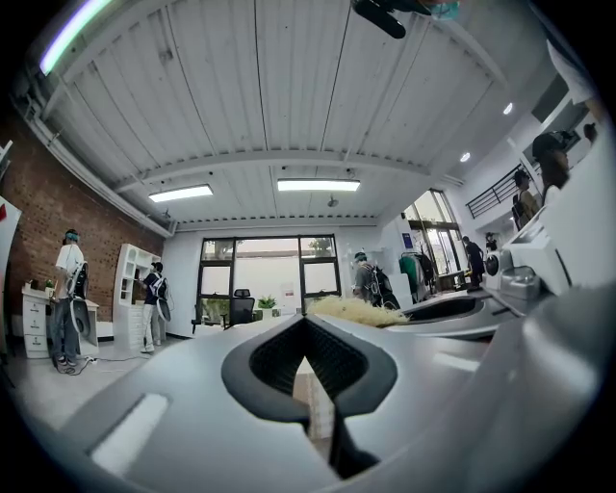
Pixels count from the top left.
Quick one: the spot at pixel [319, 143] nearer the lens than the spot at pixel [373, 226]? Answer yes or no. yes
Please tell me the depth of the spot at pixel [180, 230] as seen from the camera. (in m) 3.37 m
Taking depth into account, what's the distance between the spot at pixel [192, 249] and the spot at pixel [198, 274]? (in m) 0.73 m
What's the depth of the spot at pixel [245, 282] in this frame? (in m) 3.54 m
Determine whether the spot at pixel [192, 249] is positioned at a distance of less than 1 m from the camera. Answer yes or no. no
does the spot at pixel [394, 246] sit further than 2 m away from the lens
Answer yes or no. yes
